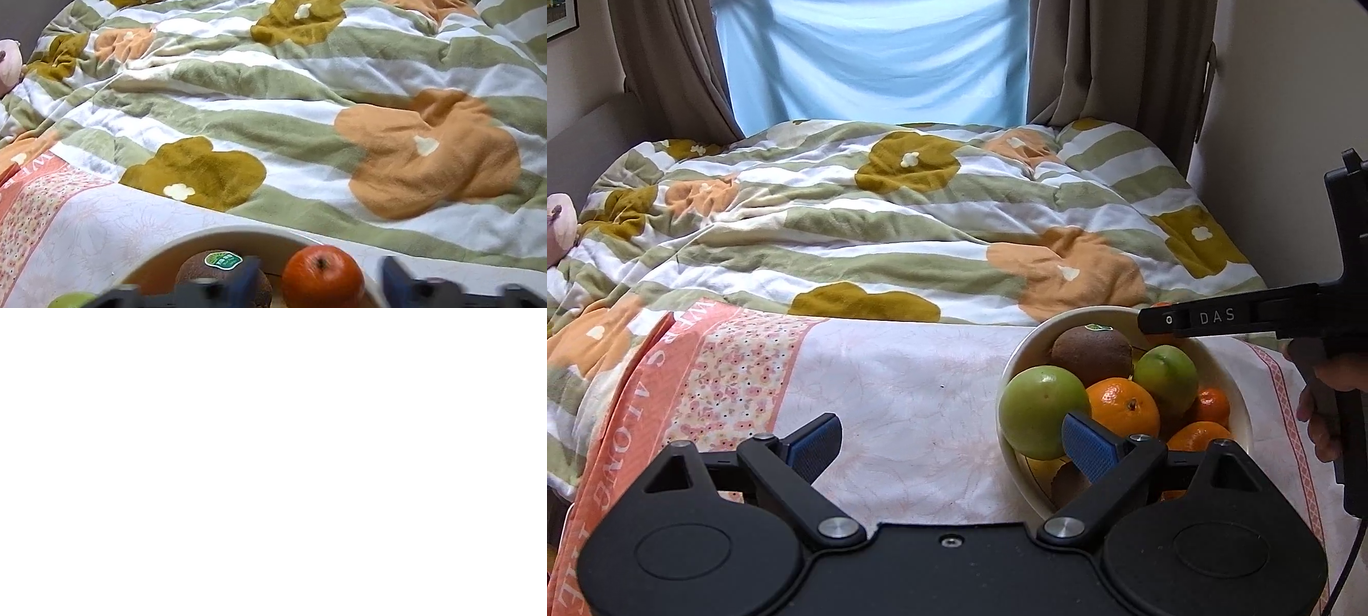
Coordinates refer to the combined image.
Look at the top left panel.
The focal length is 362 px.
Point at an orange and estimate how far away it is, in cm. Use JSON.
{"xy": [324, 283], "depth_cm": 12.1}
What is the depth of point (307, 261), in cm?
12.7
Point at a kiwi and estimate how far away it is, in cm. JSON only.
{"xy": [215, 269], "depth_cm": 17.7}
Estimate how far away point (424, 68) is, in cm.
58.3
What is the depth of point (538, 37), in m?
0.629
